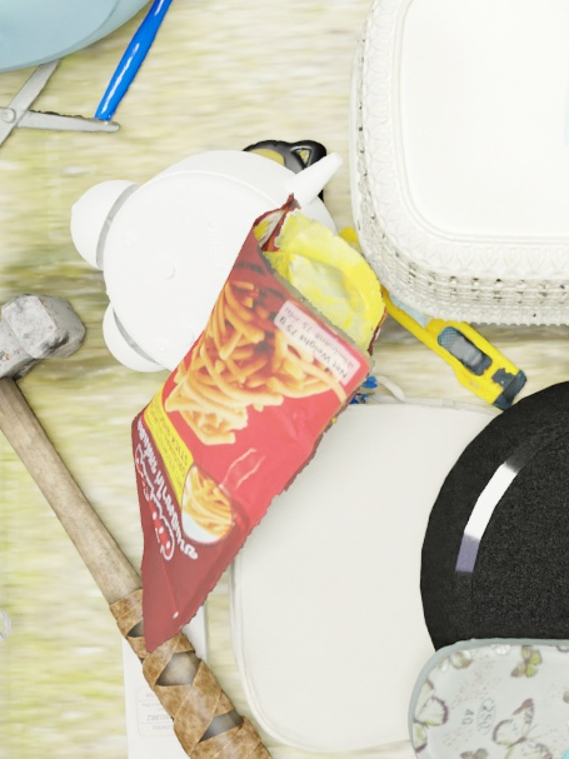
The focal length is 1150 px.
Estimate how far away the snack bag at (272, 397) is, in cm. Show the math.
Opposite edges: (377, 297), (164, 641)
Real size across the view ~ 20.2 cm
Size in pixels = sqrt((377 - 164)**2 + (641 - 297)**2) = 405 px
Distance = focal length * real size / size in pixels = 1150 * 20.2 / 405 = 57.4 cm
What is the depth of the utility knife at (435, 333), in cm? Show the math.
Opposite edges: (339, 233), (520, 392)
Real size across the view ~ 14.2 cm
Size in pixels = sqrt((520 - 339)**2 + (392 - 233)**2) = 241 px
Distance = focal length * real size / size in pixels = 1150 * 14.2 / 241 = 67.8 cm
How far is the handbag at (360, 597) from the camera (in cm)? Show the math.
Opposite edges: (389, 397), (294, 747)
Real size across the view ~ 20.5 cm
Size in pixels = sqrt((389 - 294)**2 + (747 - 397)**2) = 363 px
Distance = focal length * real size / size in pixels = 1150 * 20.5 / 363 = 64.9 cm
